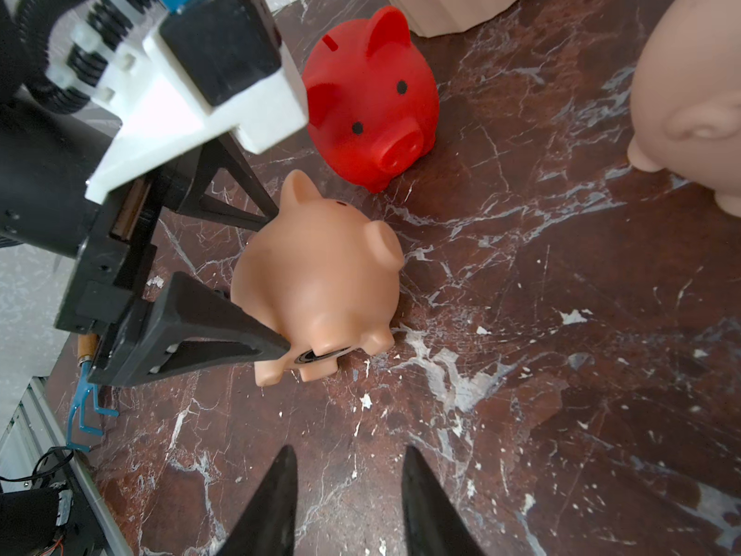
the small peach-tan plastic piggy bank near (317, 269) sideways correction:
2 centimetres to the left.
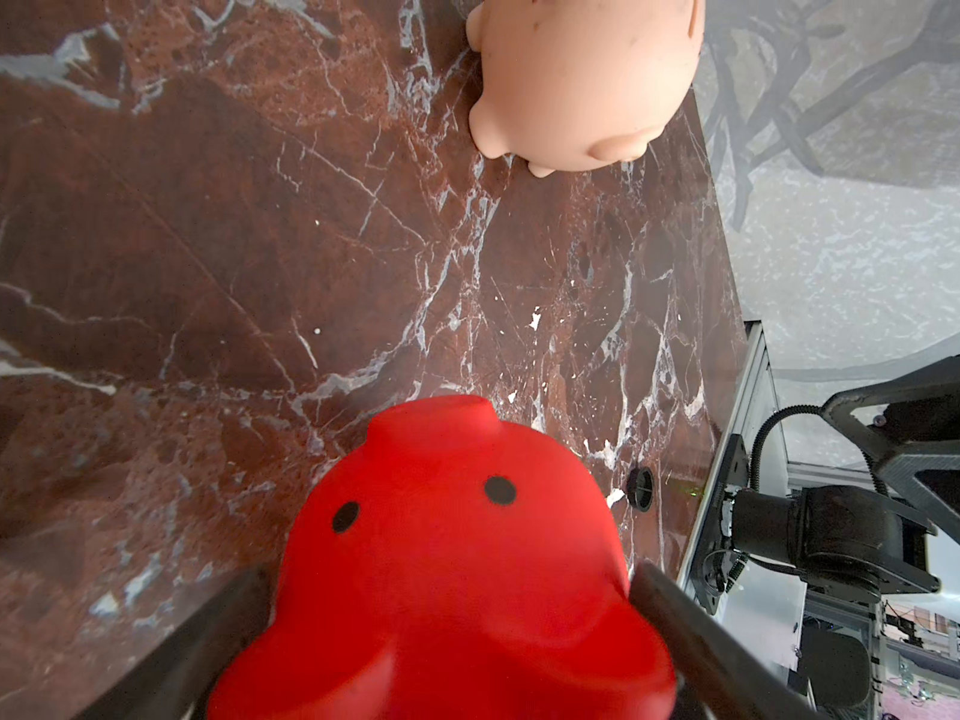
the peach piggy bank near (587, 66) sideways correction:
6 centimetres to the right.
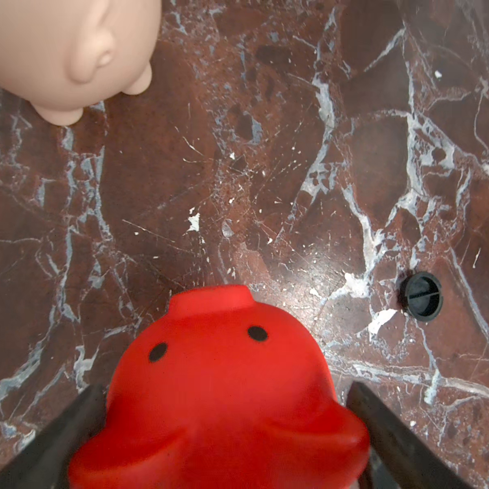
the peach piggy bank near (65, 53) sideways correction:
6 centimetres to the left.
